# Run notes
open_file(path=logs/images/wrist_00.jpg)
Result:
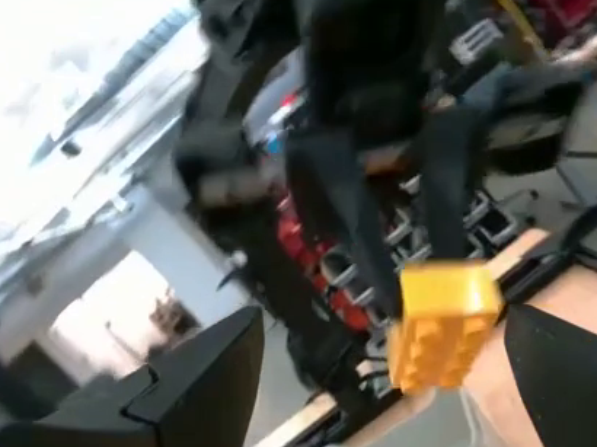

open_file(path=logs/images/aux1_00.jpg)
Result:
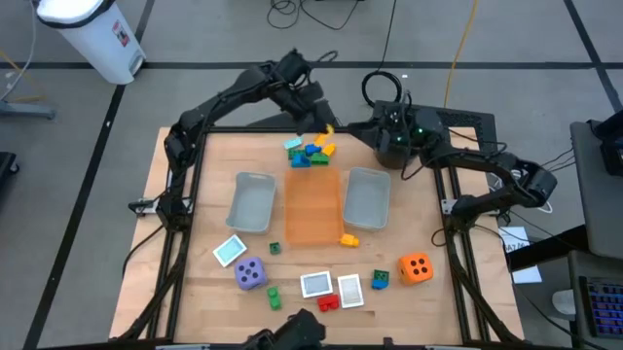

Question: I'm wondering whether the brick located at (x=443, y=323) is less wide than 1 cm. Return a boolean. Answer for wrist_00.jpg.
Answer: false

